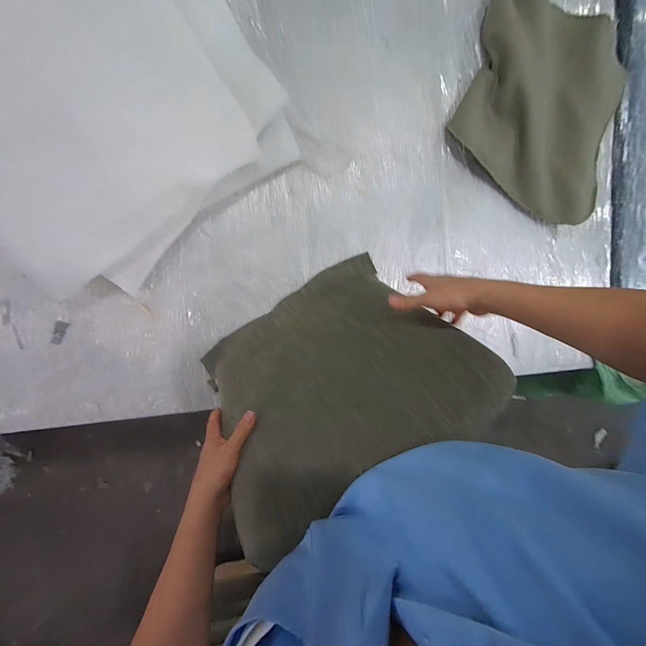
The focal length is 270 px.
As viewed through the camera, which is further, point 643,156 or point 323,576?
point 643,156

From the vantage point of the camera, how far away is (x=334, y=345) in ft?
1.684

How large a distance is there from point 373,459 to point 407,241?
20.55 inches

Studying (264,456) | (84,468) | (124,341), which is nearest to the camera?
(264,456)

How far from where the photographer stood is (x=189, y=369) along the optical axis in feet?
2.086

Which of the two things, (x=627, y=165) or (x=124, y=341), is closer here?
(x=124, y=341)

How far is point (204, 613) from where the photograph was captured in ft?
1.096

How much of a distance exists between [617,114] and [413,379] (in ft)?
3.166

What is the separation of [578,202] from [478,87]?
37.2 centimetres

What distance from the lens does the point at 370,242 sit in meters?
0.666

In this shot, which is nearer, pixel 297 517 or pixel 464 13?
pixel 297 517

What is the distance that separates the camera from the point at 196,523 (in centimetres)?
35.7

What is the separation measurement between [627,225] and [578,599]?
1.007m

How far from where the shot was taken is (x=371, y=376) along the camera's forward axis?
43.2 centimetres

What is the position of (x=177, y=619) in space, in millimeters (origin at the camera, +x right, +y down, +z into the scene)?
(-167, 341, 314)

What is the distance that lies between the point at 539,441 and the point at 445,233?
1.403 metres

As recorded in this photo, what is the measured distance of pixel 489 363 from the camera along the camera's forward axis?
0.376m

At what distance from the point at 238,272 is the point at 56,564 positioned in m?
1.746

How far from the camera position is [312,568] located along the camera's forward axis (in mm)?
245

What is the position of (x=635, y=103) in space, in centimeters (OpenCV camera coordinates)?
(81.5, -57.3, 71.3)

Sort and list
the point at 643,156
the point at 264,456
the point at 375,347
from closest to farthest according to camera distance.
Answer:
the point at 264,456 → the point at 375,347 → the point at 643,156

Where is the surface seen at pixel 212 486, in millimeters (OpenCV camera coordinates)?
(-155, 229, 382)

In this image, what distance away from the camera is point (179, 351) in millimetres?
632
